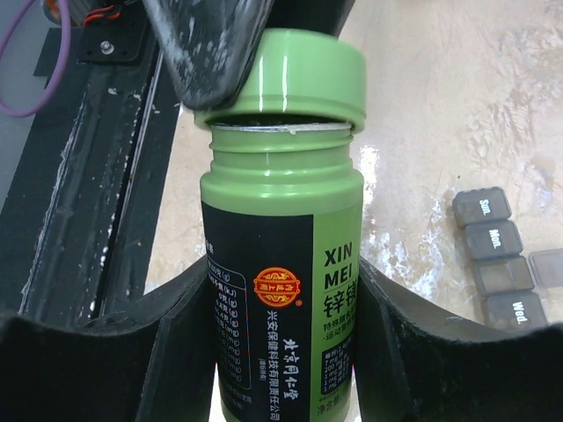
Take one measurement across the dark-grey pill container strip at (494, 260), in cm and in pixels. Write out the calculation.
Physical span: about 3.8 cm
Endpoints: (471, 268), (520, 253)
Apparent span = sqrt((520 - 471)^2 + (268 - 253)^2) = 51 px
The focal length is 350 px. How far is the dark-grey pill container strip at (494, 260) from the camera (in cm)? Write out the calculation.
Distance from the camera = focal length * physical span / apparent span = 350 * 3.8 / 51 = 26.1 cm
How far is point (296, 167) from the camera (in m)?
0.086
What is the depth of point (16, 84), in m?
0.372
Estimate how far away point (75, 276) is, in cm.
30.5
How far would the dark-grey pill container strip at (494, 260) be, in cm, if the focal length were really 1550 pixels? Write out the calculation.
Distance from the camera = focal length * physical span / apparent span = 1550 * 3.8 / 51 = 115.5 cm
